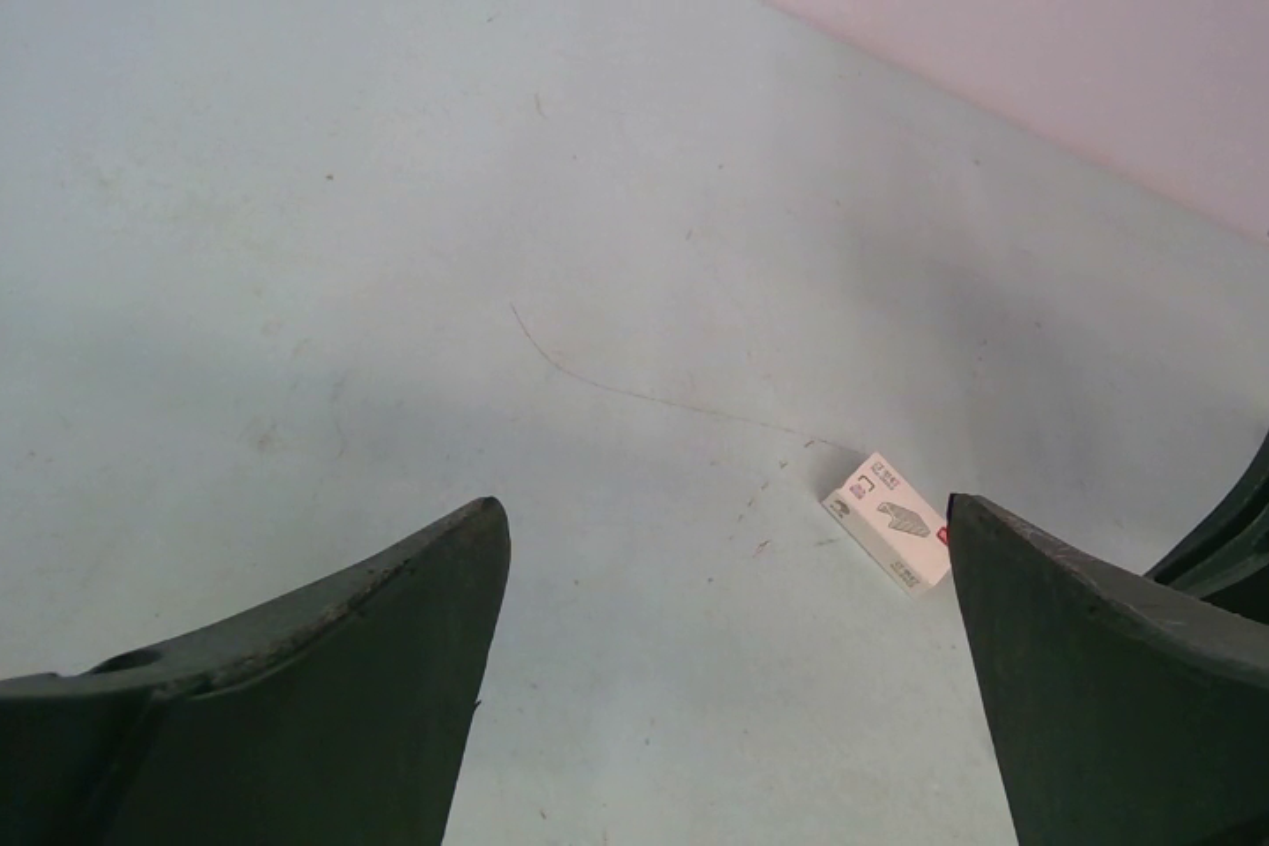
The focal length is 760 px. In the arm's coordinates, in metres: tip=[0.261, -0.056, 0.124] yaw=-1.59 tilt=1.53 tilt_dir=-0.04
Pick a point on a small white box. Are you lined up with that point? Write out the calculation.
Small white box: pixel (894, 524)
Spot straight below the gripper: (583, 696)
Gap right in the picture ≈ 0.114 m
Gap up in the picture ≈ 0.076 m
Picture right, in the arm's axes = (cos(yaw), sin(yaw)) = (cos(-1.59), sin(-1.59)) = (-0.019, -1.000)
Picture up, in the arm's axes = (-sin(yaw), cos(yaw)) = (1.000, -0.019)
Move = gap right × picture right + gap up × picture up = 0.114 × (-0.019, -1.000) + 0.076 × (1.000, -0.019) = (0.074, -0.115) m
Goal = tip + move = (0.261, -0.056) + (0.074, -0.115) = (0.335, -0.171) m
Distance to move = √(0.074² + (-0.115)²) = 0.137 m
Lined up (within 0.02 m)? 0.137 ≥ 0.02, so no
